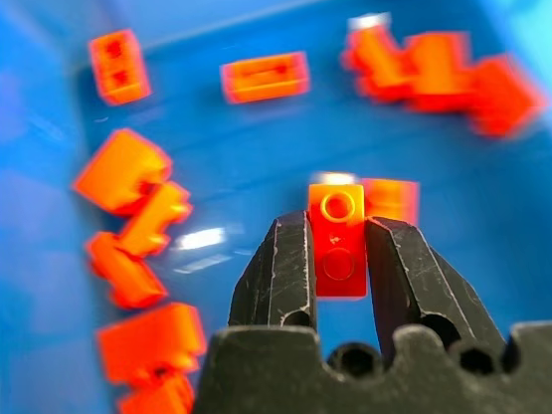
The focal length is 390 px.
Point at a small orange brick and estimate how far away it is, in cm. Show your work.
Position in the image: (336, 240)
Opposite edges: (335, 184), (339, 298)
Span in pixels = sqrt((339 - 335)^2 + (298 - 184)^2) = 114 px
Real span ≈ 3.3 cm
Depth = focal length * real span / span in pixels = 390 * 3.3 / 114 = 11.3 cm
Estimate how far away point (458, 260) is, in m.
0.170
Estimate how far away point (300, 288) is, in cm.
7.1
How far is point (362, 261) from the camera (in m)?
0.112
